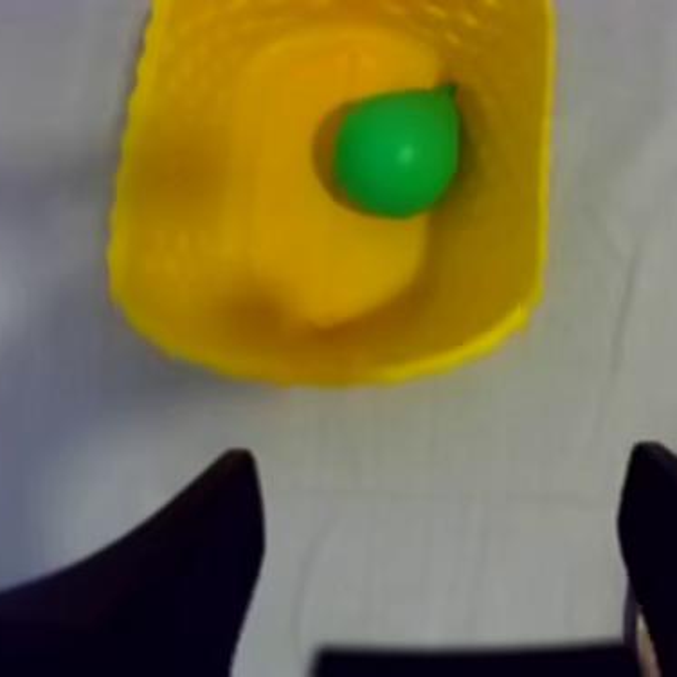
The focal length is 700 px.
**Question:** Judging by the image, how wide do you think the small green toy pear @ x=397, y=152 is?
**Answer:** 67 millimeters.

**Question:** Q: distance between the yellow plastic lattice basket @ x=189, y=306 and the small green toy pear @ x=397, y=152?
**Answer:** 128 millimeters.

